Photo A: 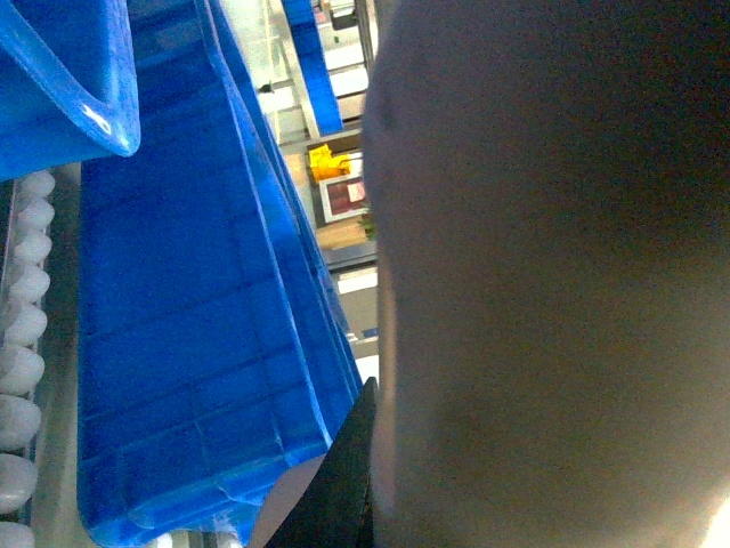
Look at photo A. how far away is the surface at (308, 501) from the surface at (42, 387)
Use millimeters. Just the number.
336
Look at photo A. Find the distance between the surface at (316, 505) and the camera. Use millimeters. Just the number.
72
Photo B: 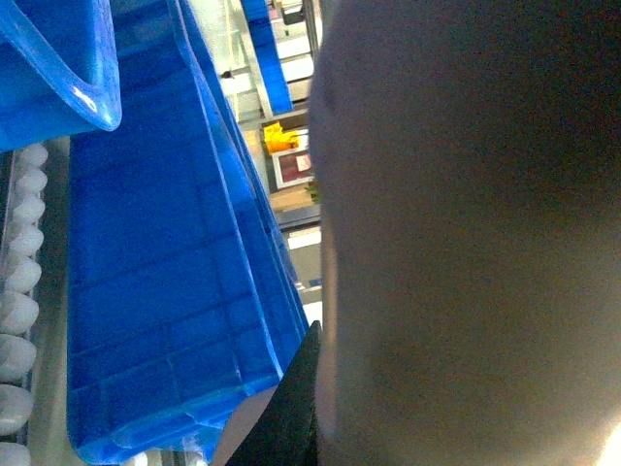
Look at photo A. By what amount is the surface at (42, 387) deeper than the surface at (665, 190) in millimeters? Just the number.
279
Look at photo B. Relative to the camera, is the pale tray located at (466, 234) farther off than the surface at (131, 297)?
no
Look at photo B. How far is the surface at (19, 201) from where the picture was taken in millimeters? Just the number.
345
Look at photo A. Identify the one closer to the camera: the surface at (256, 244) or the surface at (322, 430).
surface at (322, 430)
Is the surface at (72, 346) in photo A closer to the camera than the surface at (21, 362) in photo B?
no
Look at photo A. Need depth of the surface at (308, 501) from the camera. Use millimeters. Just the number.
73
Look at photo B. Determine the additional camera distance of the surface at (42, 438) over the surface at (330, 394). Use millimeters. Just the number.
222
